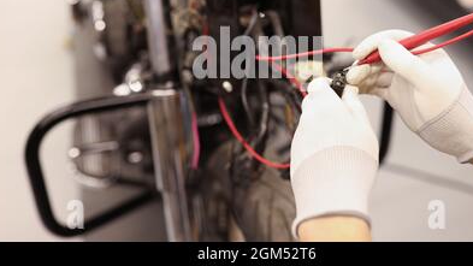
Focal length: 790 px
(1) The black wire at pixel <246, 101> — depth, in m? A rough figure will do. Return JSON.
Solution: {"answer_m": 1.10}
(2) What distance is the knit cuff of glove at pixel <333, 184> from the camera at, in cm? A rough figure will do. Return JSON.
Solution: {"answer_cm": 89}
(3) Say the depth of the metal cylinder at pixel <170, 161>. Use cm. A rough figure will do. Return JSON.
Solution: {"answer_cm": 131}
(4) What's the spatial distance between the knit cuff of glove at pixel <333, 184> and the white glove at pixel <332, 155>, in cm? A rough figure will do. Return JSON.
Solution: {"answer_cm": 4}
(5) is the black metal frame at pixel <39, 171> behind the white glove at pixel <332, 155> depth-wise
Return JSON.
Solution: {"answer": true}
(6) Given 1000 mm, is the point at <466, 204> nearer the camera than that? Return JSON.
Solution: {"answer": false}
